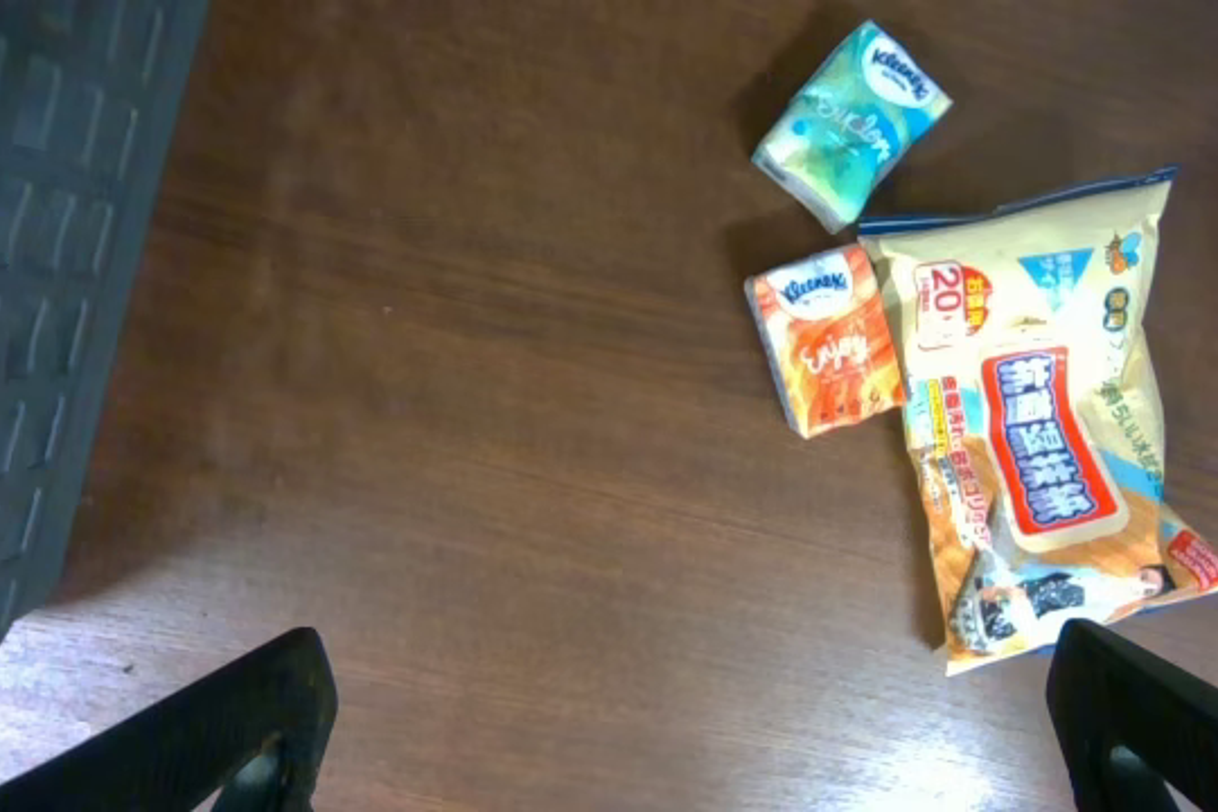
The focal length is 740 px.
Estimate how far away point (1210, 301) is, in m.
0.368
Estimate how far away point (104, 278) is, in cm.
28.6
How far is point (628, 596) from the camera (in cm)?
34.7
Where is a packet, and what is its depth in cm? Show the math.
Location: (867, 104)
Edge pixels: (792, 195), (908, 60)
Apparent size = √((908 − 792)² + (195 − 60)²) = 178 px
Actual size ≈ 7.6 cm
Distance = focal length × actual size / apparent size = 740 × 7.6 / 178 = 31.6 cm
